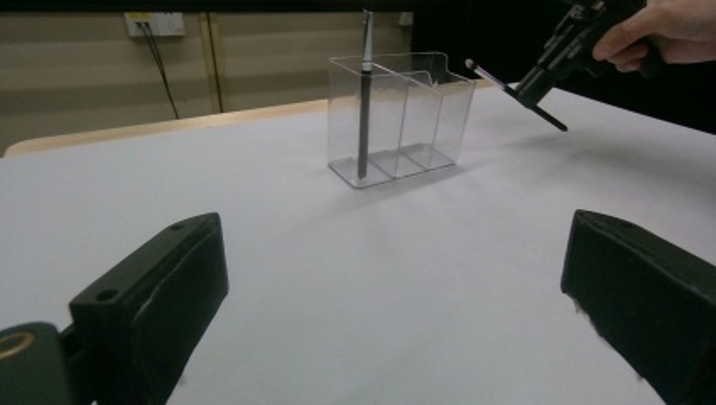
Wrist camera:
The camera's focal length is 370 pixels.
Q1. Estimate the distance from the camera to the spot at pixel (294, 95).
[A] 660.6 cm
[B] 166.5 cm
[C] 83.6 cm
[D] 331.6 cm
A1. B

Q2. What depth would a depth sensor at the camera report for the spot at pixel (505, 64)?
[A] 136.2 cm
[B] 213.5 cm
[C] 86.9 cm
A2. A

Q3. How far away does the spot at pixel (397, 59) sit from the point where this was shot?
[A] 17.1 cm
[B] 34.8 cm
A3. B

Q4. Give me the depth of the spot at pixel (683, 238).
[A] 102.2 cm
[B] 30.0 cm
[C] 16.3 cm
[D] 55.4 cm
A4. B

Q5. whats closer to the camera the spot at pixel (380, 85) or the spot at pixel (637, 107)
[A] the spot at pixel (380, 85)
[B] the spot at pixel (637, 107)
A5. A

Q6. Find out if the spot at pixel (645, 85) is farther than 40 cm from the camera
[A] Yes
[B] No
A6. A

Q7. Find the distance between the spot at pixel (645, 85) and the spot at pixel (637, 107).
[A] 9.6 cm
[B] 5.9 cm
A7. B

